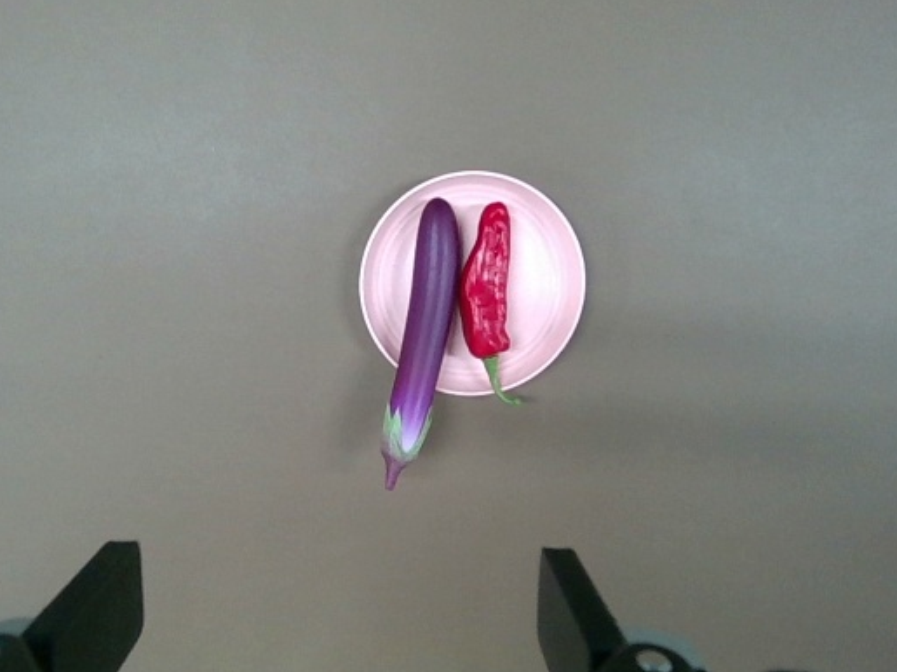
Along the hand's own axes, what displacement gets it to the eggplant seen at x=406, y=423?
2.9 cm right, 5.0 cm down, 39.5 cm forward
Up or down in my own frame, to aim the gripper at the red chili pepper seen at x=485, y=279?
up
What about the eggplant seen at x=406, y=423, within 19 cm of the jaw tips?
no
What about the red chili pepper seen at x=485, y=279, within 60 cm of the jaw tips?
yes
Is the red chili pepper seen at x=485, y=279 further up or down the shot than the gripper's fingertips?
up
